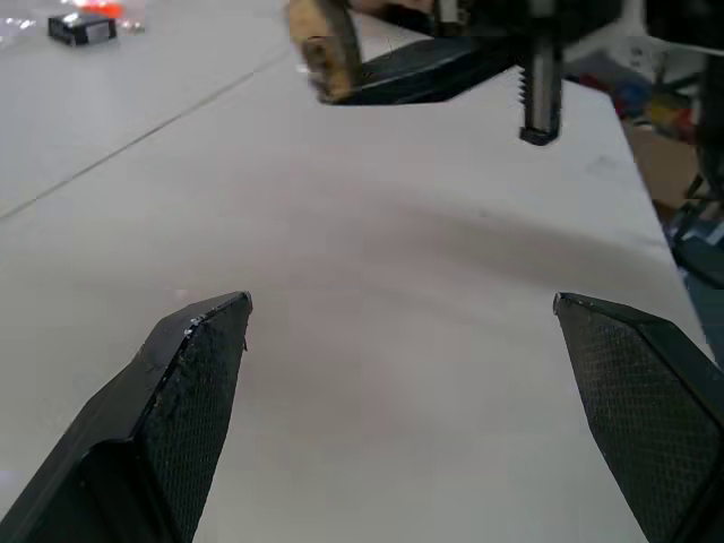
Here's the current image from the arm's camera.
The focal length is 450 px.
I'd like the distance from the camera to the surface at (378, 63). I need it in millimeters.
141 mm.
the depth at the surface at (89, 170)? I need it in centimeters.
24.5 cm.
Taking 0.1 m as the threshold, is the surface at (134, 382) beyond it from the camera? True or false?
False.
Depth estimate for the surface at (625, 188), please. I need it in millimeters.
389 mm.
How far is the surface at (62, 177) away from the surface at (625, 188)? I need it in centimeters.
42.2 cm.
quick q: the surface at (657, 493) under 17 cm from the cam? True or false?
True.
